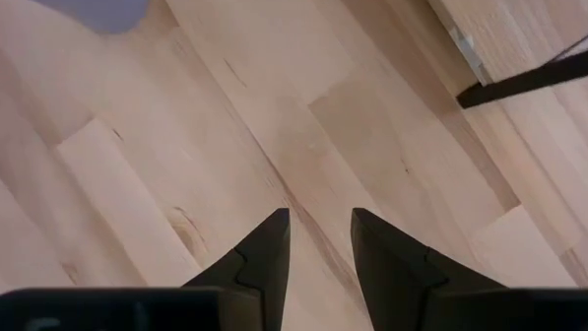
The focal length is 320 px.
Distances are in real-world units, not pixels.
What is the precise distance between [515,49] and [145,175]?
269mm

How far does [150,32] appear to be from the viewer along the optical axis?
243 millimetres

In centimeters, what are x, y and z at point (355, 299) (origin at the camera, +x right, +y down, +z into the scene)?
(4.8, 10.5, 24.9)

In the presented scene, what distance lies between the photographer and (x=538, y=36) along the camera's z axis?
0.19 metres

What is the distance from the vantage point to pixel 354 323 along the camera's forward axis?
9.84 inches

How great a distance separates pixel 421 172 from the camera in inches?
9.56

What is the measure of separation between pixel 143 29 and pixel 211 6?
0.180 feet

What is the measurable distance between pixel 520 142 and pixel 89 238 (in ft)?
1.12

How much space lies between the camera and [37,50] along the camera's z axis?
0.24 meters

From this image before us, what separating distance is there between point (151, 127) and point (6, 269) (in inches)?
6.39

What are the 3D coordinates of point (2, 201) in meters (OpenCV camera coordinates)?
(-0.229, 0.028, 0.249)

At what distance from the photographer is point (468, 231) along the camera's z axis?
245mm

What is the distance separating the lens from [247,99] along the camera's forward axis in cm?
24.3

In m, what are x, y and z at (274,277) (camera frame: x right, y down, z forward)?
(-0.004, 0.024, 0.069)

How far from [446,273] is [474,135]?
211mm

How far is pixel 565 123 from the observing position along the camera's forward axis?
239 mm

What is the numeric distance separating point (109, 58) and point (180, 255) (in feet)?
0.53

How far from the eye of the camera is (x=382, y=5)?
238 millimetres
